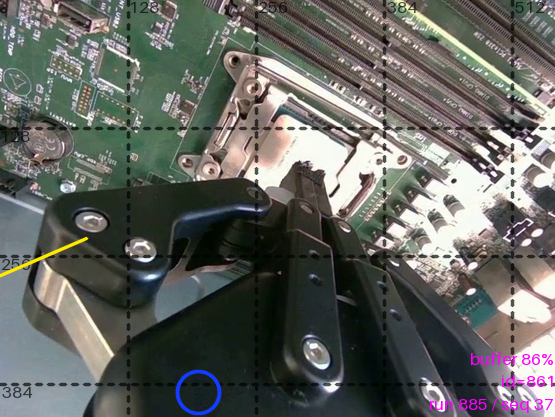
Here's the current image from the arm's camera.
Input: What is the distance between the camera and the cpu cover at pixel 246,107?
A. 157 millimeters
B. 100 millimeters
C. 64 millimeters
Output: A. 157 millimeters
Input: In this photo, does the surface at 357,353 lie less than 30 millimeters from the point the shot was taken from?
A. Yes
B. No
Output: B. No
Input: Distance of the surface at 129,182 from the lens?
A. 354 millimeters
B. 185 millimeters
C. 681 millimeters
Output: B. 185 millimeters
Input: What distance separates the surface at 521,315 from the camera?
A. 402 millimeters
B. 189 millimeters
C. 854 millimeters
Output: B. 189 millimeters
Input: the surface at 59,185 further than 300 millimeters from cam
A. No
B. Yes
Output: A. No
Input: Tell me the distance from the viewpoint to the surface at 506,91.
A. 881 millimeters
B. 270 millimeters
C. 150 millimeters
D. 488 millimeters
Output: C. 150 millimeters
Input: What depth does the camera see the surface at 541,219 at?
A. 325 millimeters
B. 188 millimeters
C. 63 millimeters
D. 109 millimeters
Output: B. 188 millimeters
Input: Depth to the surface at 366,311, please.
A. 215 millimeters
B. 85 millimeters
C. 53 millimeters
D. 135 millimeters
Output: B. 85 millimeters
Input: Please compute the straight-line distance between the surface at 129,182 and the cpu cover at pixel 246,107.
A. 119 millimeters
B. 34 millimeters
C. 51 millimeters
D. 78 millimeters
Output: D. 78 millimeters
